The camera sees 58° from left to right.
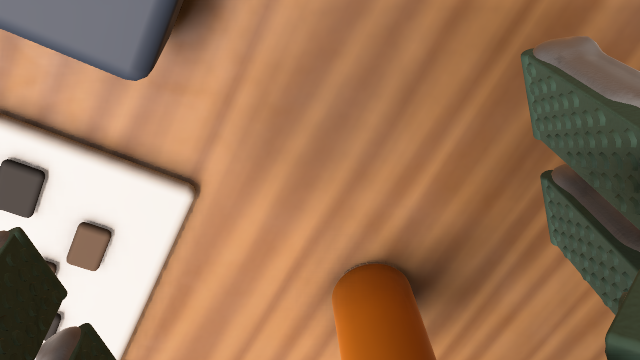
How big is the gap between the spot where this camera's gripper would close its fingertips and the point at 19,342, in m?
0.062

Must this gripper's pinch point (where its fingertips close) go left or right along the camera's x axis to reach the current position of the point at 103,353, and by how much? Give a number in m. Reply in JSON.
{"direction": "left", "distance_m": 0.049}

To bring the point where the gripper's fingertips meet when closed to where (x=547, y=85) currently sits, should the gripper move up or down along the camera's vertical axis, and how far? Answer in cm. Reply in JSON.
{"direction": "up", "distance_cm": 3.0}

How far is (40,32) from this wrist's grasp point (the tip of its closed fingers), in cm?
13.3

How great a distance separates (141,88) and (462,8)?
0.157 metres

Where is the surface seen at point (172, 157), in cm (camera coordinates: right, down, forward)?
(-7.5, -1.2, 29.8)

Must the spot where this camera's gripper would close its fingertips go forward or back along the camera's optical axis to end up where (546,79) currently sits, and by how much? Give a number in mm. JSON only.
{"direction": "back", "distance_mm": 26}

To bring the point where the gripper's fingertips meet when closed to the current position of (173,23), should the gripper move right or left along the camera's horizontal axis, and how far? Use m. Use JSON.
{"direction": "left", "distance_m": 0.057}

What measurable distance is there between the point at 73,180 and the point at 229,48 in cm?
10.1

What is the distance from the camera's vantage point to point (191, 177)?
30.4cm

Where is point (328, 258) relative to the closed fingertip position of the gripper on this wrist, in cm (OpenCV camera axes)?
(0.9, 3.3, 20.2)

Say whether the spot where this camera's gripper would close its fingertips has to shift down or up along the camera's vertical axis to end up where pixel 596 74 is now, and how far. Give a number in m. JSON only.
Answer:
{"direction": "up", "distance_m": 0.030}

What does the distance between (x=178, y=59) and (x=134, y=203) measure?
0.077 metres

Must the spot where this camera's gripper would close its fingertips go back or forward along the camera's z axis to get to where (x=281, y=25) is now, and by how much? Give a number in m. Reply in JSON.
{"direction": "forward", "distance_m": 0.135}

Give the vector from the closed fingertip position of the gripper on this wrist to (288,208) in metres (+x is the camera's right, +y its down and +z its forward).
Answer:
(-0.013, 0.003, 0.183)

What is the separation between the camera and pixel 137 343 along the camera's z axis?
355 mm

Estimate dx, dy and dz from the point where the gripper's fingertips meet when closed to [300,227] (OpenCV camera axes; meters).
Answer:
(-0.006, 0.014, 0.190)

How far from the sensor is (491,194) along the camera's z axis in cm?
32.6

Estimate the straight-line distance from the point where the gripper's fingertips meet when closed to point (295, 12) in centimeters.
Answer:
16.0

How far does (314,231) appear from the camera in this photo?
32.7cm
